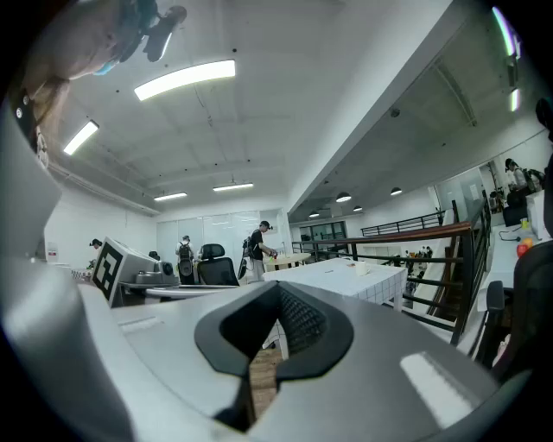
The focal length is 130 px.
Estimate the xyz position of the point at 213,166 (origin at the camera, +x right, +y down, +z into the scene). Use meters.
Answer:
(-2.125, -1.699, 3.851)

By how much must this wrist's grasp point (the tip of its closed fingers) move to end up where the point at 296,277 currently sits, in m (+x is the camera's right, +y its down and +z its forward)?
(0.176, 0.504, 1.037)

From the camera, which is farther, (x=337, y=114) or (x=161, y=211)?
(x=161, y=211)

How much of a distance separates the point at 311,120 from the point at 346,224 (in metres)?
6.524

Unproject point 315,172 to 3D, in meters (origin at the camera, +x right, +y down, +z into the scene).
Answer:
(0.676, -0.833, 2.250)

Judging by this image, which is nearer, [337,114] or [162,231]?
[337,114]

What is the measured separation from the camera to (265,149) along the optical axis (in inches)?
139.79

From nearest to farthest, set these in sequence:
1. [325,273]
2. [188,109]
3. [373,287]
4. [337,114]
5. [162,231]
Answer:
[373,287], [325,273], [337,114], [188,109], [162,231]

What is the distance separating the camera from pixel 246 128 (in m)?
2.678

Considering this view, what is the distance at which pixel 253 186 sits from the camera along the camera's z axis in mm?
4889

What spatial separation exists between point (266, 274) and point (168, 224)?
16.821 feet

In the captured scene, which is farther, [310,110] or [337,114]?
[310,110]

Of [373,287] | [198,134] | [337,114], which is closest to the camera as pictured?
[373,287]

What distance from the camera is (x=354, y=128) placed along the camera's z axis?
44.04 inches

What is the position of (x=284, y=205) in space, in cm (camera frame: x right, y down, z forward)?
(23.4, -49.7, 499.1)

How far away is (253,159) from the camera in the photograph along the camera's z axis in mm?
3908

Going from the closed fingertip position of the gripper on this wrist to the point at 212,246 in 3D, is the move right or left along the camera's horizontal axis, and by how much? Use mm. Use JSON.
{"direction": "left", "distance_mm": 821}

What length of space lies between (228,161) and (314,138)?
2855mm

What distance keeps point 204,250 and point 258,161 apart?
3.516 meters

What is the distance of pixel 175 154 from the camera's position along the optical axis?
2.868 m

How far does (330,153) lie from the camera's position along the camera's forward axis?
5.530 ft

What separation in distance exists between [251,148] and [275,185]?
1.854m

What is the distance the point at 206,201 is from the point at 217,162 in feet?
5.450

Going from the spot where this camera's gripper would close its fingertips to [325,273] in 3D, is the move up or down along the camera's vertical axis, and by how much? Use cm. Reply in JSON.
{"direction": "down", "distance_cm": 46.0}

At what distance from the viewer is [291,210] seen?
461.9 cm

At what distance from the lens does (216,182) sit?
4.515 metres

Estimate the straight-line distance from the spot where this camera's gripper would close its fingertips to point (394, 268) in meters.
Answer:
1.160
